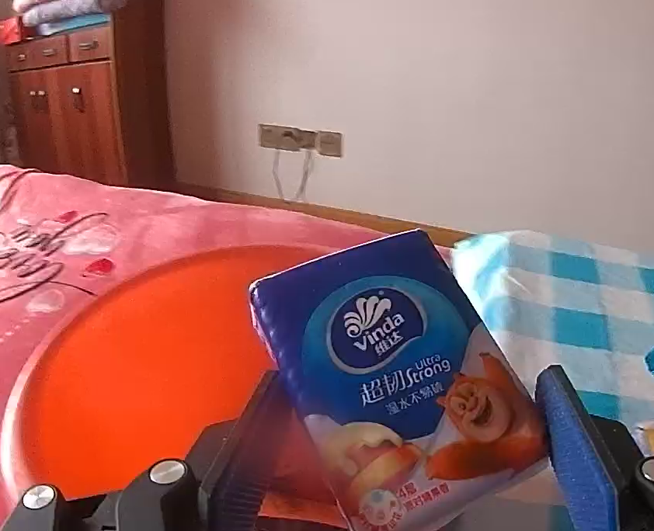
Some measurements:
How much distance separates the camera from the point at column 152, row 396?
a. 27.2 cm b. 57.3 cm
a
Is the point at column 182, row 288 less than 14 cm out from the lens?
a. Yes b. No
b
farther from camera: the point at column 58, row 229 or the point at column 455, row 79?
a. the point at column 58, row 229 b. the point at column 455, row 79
b
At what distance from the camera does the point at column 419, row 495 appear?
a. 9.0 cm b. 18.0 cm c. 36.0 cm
a
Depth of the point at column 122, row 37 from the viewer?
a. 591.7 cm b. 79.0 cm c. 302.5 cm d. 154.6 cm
d
